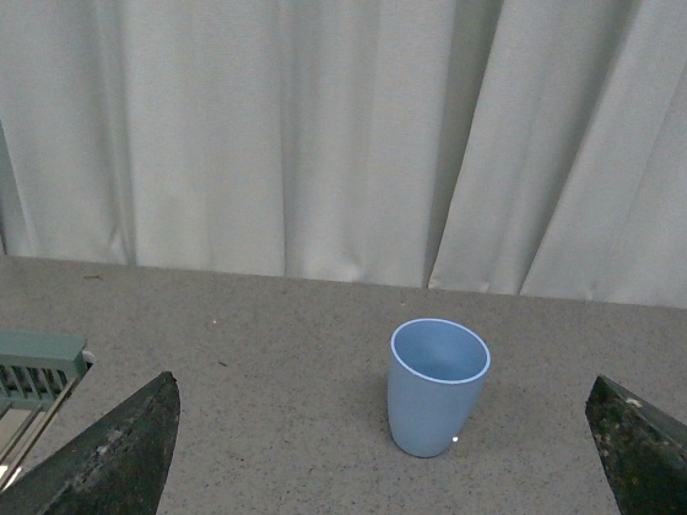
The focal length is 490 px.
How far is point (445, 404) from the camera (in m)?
0.369
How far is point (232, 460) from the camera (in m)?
0.410
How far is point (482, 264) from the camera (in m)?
0.638
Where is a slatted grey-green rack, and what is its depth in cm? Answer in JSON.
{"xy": [3, 362], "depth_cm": 47.8}
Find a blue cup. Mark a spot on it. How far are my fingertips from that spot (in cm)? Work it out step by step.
Where the fingertips would meet: pixel (383, 391), depth ~ 10.2 cm
Blue cup: pixel (438, 386), depth ~ 35.7 cm
Ahead = object depth - fingertip depth = 35.7 - 10.2 = 25.5 cm
Right of the fingertips ~ 6.6 cm
Down from the fingertips ~ 4.3 cm
Distance = sqrt(ahead**2 + right**2 + down**2) = sqrt(25.5**2 + 6.6**2 + 4.3**2) = 26.7 cm
